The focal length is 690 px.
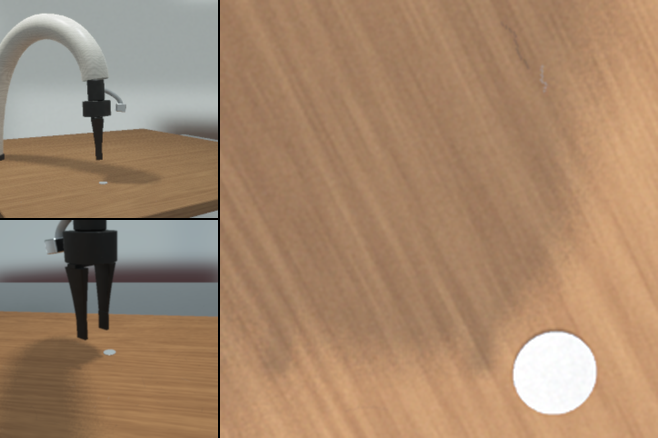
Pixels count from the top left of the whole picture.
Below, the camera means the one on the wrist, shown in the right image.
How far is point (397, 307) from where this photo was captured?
0.632 feet

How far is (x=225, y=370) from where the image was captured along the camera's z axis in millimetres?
188

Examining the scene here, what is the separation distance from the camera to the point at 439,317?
19.4cm

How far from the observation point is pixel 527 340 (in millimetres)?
197

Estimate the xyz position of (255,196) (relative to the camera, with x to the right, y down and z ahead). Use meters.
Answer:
(-0.051, -0.006, 0.188)

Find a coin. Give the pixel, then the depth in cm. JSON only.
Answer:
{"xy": [553, 373], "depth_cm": 19.6}

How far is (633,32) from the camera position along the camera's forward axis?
0.644ft

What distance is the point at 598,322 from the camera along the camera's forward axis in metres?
0.199

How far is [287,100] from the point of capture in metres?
0.188

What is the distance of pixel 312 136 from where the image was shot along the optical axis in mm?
189
